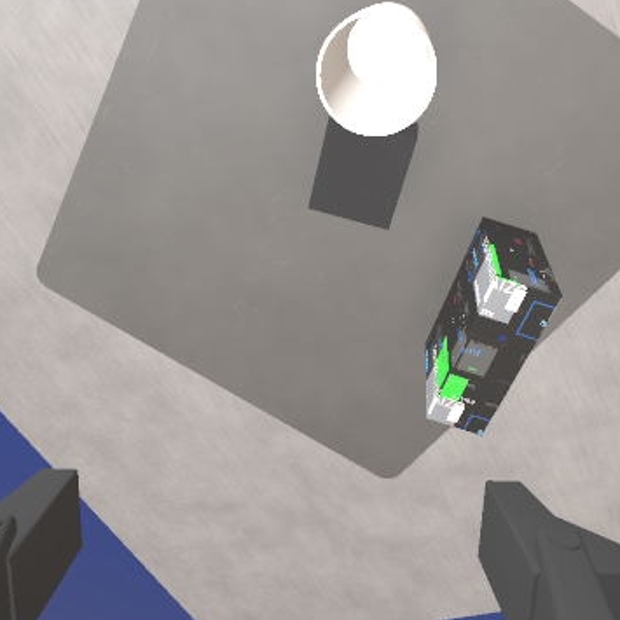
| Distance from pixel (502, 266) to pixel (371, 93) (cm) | 14.9 |
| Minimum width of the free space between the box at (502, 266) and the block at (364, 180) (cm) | 7.0 |
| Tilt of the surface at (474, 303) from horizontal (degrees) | 89 |
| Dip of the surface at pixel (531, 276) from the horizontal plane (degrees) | 90 |
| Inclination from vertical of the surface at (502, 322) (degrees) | 90 |
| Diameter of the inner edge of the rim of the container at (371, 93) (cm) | 6.1 |
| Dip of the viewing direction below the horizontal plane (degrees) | 57 |
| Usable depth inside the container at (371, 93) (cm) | 10.7 |
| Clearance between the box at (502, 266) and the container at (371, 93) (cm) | 11.5 |
